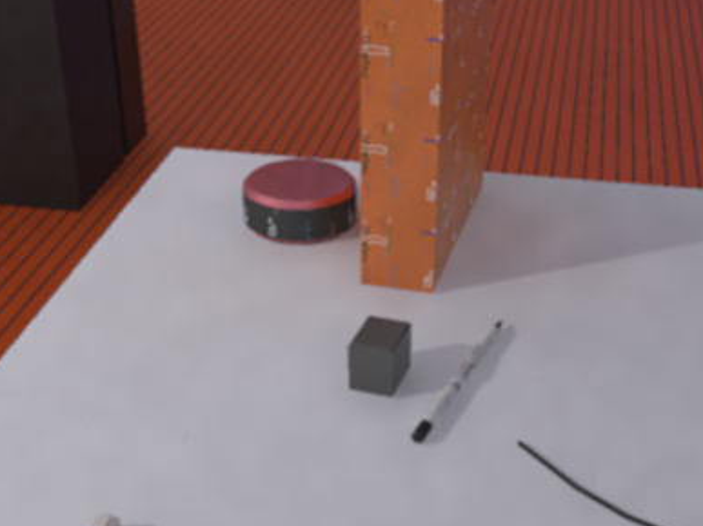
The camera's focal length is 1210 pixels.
Comparing the surface at (62, 501) with the surface at (669, 178), the object at greater depth is the surface at (669, 178).
The depth of the pen at (455, 385) is 709 millimetres.
The Euclidean distance from the pen at (455, 385) to the surface at (407, 131) measures 170 millimetres.
